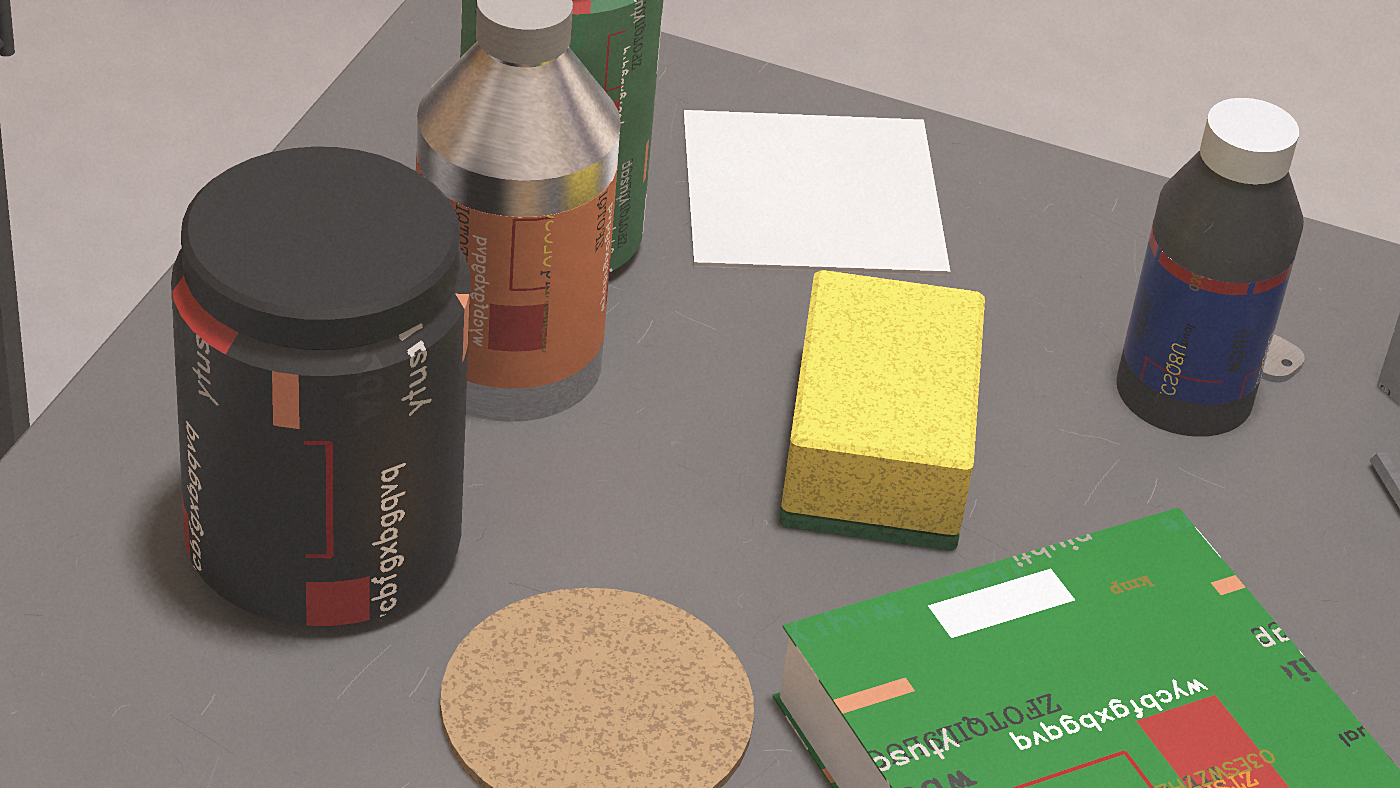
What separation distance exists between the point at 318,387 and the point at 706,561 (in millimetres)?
165

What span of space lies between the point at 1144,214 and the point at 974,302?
13.9cm

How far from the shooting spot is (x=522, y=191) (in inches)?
35.41

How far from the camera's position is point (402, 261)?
820 mm

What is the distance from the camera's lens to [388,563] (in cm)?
86.9

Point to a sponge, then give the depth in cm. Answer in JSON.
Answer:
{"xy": [885, 411], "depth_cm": 92.4}

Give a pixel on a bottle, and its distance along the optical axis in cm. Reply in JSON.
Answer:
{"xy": [1214, 275], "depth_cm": 94.1}

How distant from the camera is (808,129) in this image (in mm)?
1101

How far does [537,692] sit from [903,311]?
194mm

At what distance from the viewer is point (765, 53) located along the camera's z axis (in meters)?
2.662

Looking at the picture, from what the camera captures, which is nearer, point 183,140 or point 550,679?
point 550,679

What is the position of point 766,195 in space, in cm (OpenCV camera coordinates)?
(2.5, -7.4, 106.7)

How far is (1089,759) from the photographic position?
0.827 meters

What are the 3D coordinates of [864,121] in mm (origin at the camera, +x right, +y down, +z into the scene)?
(64, -106, 1108)

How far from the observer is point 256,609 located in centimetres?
87.7

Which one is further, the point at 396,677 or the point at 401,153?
the point at 401,153

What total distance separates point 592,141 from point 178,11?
5.927ft

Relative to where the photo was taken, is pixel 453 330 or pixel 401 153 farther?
pixel 401 153

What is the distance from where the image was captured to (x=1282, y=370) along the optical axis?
101.3 centimetres
